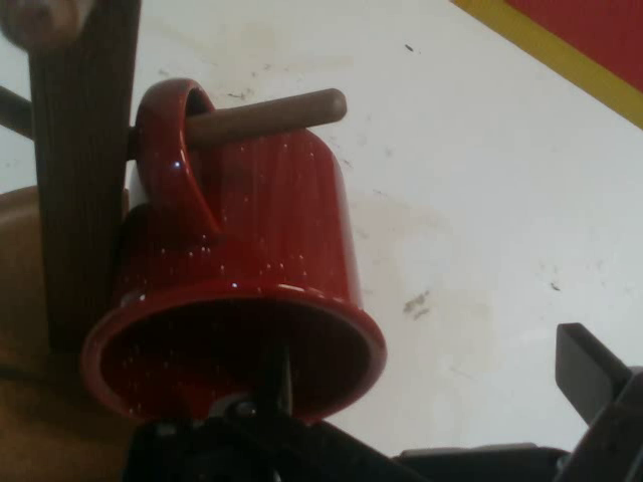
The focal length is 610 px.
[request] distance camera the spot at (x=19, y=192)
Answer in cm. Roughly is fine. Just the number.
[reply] 29
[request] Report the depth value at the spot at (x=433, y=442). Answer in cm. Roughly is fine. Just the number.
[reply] 32
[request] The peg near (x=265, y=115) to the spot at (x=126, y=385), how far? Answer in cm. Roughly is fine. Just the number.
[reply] 12
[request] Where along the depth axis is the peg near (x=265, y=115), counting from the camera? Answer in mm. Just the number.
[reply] 168
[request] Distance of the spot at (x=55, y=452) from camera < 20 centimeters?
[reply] No.
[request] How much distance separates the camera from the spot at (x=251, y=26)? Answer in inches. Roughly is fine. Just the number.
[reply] 18
